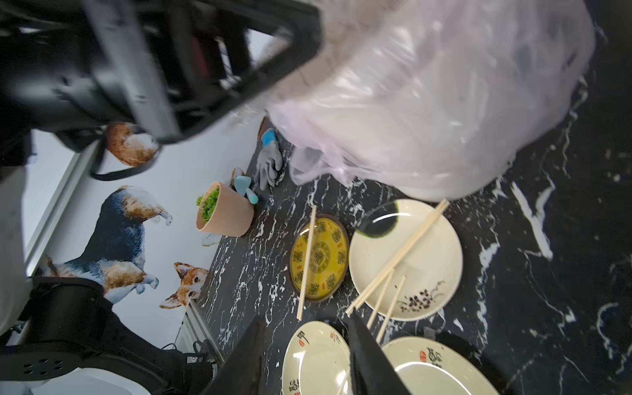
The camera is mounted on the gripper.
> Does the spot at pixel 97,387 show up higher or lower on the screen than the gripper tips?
lower
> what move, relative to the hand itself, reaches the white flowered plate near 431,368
right: 0.131 m / down: 0.174 m / forward: 0.079 m
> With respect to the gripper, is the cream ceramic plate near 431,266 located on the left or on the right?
right
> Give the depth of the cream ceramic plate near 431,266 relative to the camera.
0.278 m
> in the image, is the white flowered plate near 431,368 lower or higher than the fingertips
lower
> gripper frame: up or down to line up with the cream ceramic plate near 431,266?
down
